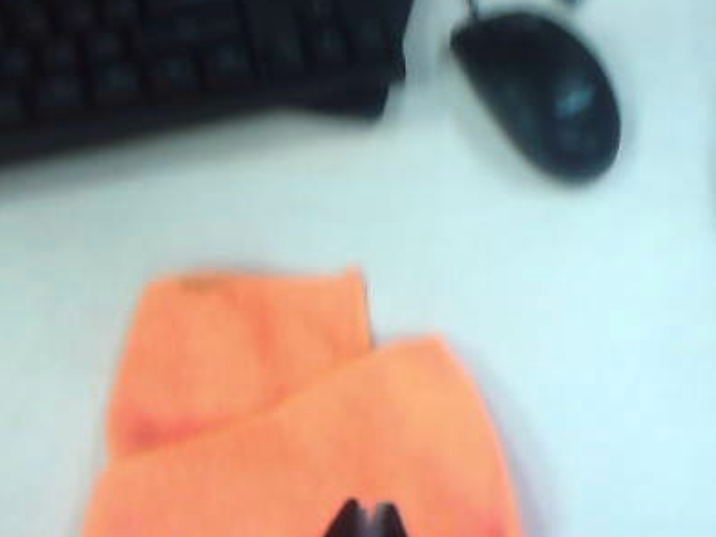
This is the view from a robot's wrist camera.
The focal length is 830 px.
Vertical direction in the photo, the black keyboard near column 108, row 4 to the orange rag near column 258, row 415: down.
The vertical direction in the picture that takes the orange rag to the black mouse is up.
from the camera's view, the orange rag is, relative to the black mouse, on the left.
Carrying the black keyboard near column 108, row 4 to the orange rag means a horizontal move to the right in the frame.
